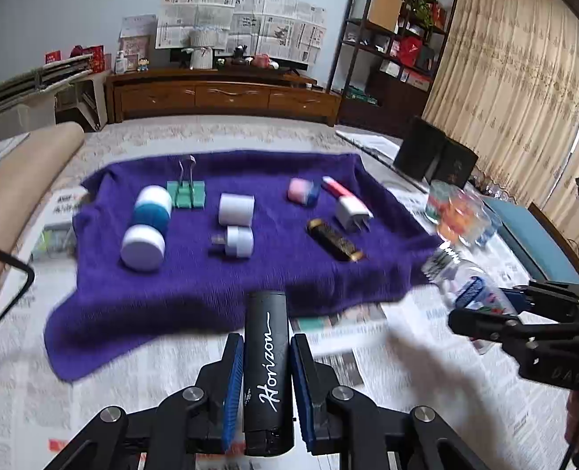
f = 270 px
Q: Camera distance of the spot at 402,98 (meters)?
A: 2.260 meters
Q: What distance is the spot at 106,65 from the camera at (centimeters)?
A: 143.2 centimeters
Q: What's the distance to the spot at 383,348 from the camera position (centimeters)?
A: 19.1 centimeters
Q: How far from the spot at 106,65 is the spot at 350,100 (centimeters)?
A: 201.0 centimeters
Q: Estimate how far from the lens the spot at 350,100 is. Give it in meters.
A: 2.131 meters
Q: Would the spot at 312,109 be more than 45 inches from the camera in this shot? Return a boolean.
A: true
